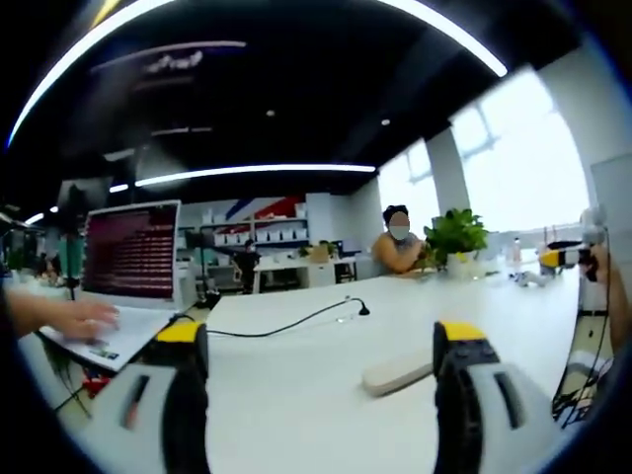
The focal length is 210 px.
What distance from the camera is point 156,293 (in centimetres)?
31.5

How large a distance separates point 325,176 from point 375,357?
5.027 m

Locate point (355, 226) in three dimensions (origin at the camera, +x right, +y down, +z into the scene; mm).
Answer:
(894, -222, 5581)

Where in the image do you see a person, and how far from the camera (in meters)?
[397,242], 1.426 meters

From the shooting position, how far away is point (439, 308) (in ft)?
1.796

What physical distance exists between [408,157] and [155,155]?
177.43 inches

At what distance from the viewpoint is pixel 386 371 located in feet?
0.857

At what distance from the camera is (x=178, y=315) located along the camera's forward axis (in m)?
0.307

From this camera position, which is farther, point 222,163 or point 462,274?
point 222,163

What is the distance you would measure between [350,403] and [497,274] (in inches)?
39.90

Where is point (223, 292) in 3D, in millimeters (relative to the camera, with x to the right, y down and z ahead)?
(-2312, 1362, 4342)

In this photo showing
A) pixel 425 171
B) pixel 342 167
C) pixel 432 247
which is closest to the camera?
pixel 432 247

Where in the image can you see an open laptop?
(128, 252)

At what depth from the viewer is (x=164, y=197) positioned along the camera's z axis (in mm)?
4013

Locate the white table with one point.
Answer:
[296, 394]

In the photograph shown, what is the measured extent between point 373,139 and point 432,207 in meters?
1.520

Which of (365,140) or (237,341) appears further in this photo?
(365,140)

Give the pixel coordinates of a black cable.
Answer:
[296, 323]

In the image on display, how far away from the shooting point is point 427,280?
98.8 cm

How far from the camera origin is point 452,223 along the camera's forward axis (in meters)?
0.926

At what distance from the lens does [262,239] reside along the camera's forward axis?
4842 mm
